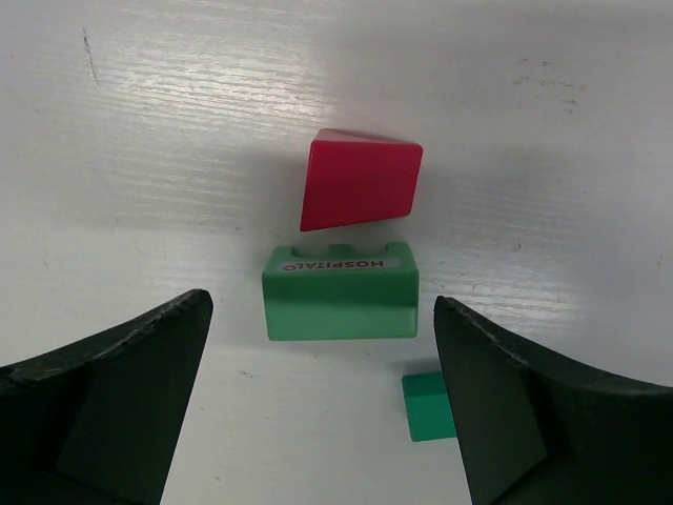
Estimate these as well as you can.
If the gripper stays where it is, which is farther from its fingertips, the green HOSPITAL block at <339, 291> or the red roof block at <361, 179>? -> the red roof block
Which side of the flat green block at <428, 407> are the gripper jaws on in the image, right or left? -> left
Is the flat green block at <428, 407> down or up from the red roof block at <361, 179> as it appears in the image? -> down
